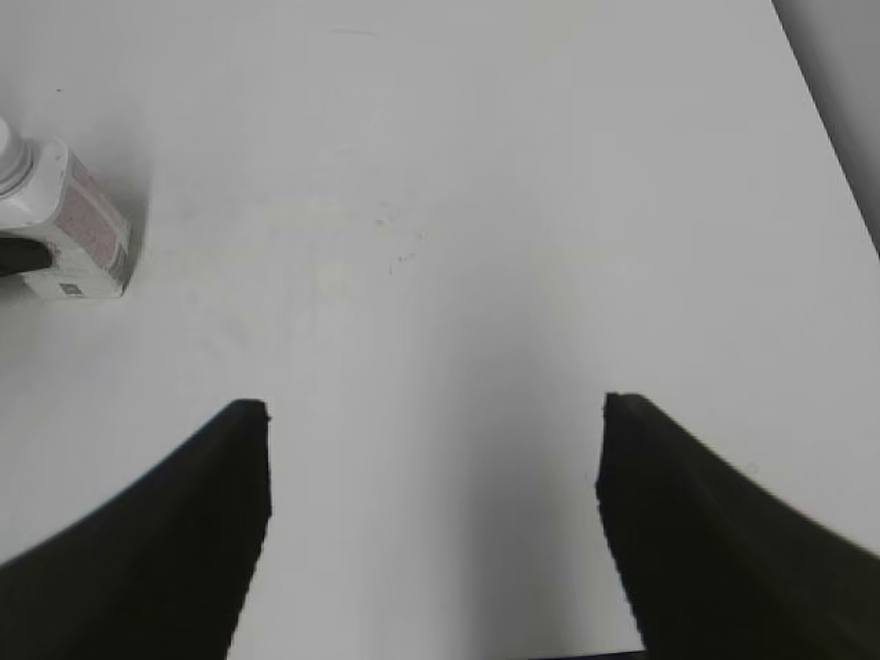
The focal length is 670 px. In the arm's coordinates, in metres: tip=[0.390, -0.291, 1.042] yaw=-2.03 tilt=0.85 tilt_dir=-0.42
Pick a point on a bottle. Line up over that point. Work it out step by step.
Bottle: at (52, 205)
Going straight down, the gripper lands at: (452, 554)
Error right in the image ≈ -0.204 m
Error up in the image ≈ 0.171 m
Image right, in the arm's axes = (cos(yaw), sin(yaw)) = (cos(-2.03), sin(-2.03)) = (-0.443, -0.896)
Image up, in the arm's axes = (-sin(yaw), cos(yaw)) = (0.896, -0.443)
Move = error right × image right + error up × image up = -0.204 × (-0.443, -0.896) + 0.171 × (0.896, -0.443) = (0.244, 0.107) m
Target = tip + move = (0.390, -0.291) + (0.244, 0.107) = (0.634, -0.184) m
Distance to move = √(0.244² + 0.107²) = 0.266 m
Lined up before the move (within 0.02 m)? 0.266 ≥ 0.02, so no
